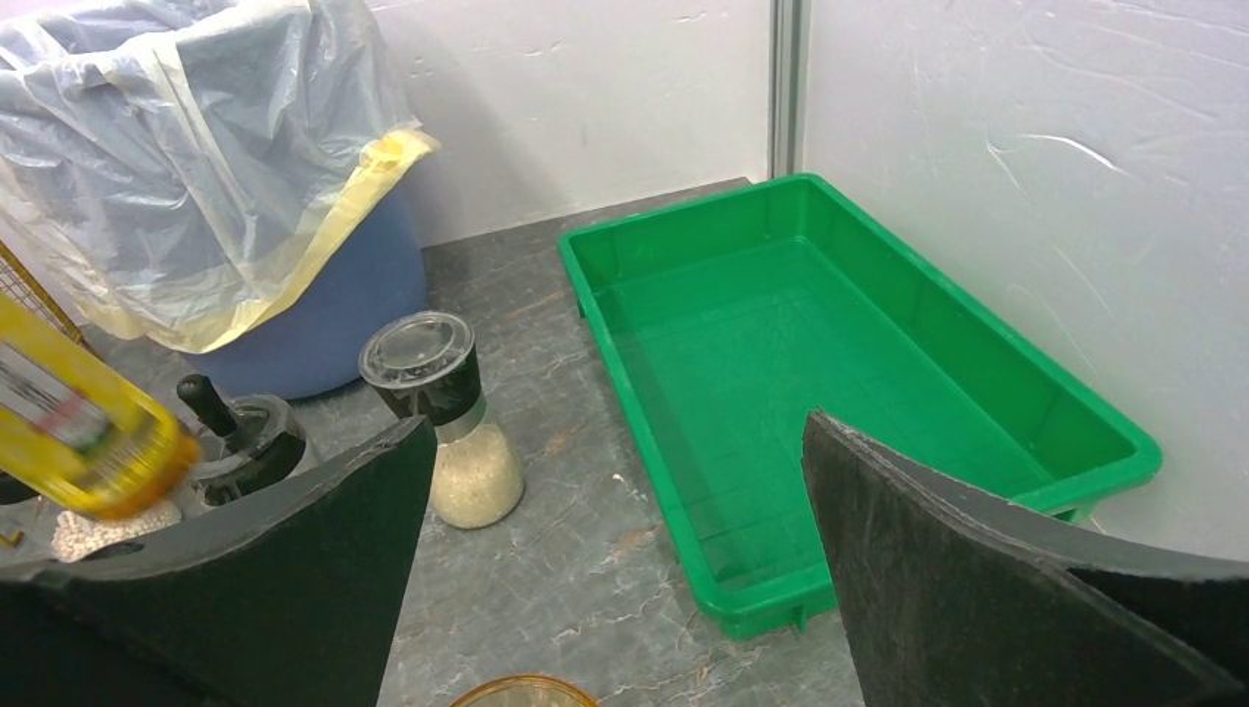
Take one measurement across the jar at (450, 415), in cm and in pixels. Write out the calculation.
Physical size ≈ 13.8 cm
Endpoints: (400, 320), (503, 516)
Size in the image = √((503 − 400)² + (516 − 320)²) = 221 px
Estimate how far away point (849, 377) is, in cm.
46.2
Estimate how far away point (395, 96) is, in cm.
42.9
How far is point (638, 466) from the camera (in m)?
0.430
